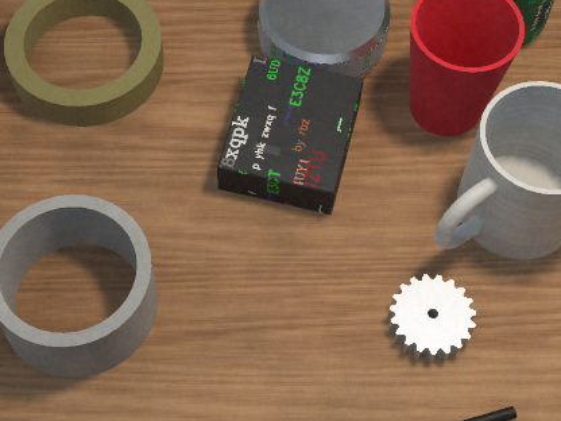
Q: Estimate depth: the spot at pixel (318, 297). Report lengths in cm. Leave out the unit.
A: 66.7
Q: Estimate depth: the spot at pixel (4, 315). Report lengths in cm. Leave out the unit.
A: 60.6
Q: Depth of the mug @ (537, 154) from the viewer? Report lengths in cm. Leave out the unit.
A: 70.3
